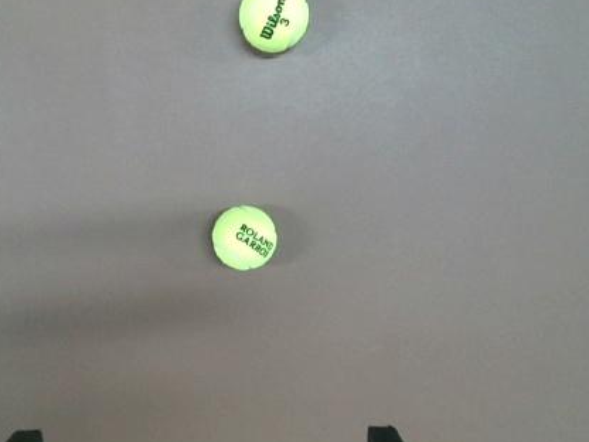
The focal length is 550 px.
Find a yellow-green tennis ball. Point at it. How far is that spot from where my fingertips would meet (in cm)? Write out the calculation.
Where the fingertips would meet: pixel (206, 437), depth: about 16.4 cm
Yellow-green tennis ball: pixel (275, 7), depth: about 51.4 cm
Forward = object depth - fingertip depth = 51.4 - 16.4 = 35.0 cm
Right of the fingertips: about 4.2 cm
Down from the fingertips: about -27.6 cm
Straight-line distance = sqrt(forward^2 + right^2 + down^2) = sqrt(35.0^2 + 4.2^2 + (-27.6)^2) = 44.8 cm
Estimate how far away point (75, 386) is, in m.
0.66
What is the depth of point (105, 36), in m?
0.58
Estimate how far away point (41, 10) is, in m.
0.58
